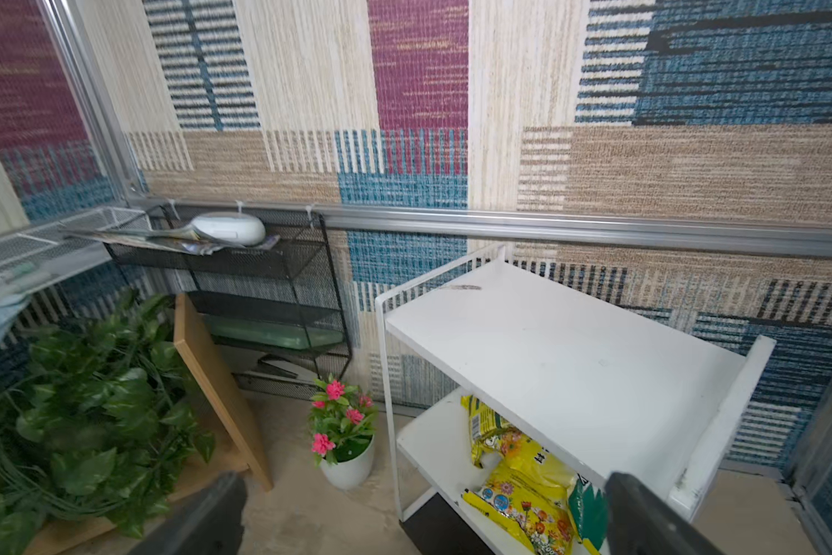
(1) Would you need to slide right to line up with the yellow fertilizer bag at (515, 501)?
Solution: Yep
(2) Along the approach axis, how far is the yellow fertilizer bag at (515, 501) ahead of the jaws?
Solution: 19.0 centimetres
